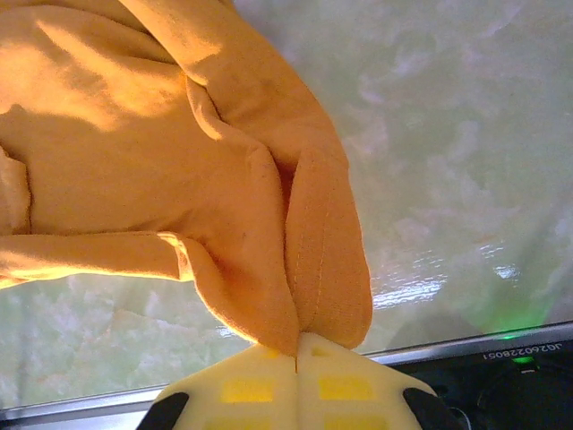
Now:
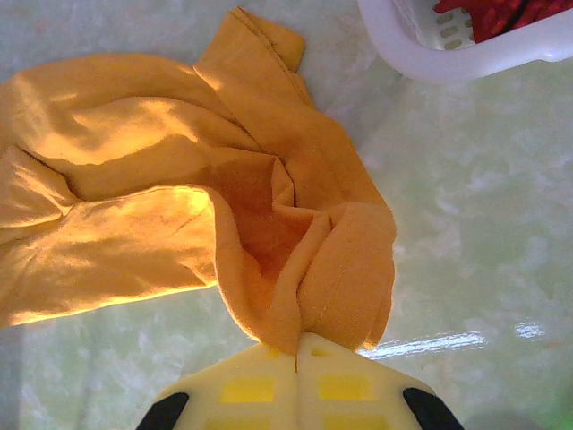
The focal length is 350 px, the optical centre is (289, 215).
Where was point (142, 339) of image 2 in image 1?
[71, 279]
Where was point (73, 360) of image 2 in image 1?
[5, 309]
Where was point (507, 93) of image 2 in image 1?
out of view
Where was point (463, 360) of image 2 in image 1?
[395, 265]
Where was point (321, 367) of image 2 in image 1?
on the gripper
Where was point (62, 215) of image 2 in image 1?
out of view
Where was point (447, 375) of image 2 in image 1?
[379, 283]
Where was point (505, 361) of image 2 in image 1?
[438, 262]
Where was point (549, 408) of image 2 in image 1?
[481, 306]
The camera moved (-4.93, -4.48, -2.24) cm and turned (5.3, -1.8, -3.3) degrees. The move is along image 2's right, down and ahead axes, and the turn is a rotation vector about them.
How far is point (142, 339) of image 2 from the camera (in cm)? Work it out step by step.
Same point in image 1: (71, 279)
Lens distortion: small
Without the rotation = (71, 279) rotated by (-5.3, 1.8, 3.3) degrees = (78, 299)
Parallax in x = 78 - 142 = -64 px
Pixels from centre = 78 - 289 = -211 px
Depth = (focal length * move right - pixels from centre * move ahead) / parallax = (350 * (-4.93) - (-211) * (-2.24)) / (-64) = (-1725.5 - 472.64) / (-64) = -2198.14 / (-64) = 34.3 cm
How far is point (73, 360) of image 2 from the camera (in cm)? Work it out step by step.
Same point in image 1: (5, 309)
Lens distortion: small
Without the rotation = (5, 309) rotated by (-5.3, 1.8, 3.3) degrees = (10, 325)
Parallax in x = 10 - 73 = -63 px
Pixels from centre = 10 - 289 = -279 px
Depth = (focal length * move right - pixels from centre * move ahead) / parallax = (350 * (-4.93) - (-279) * (-2.24)) / (-63) = (-1725.5 - 624.96) / (-63) = -2350.46 / (-63) = 37.3 cm
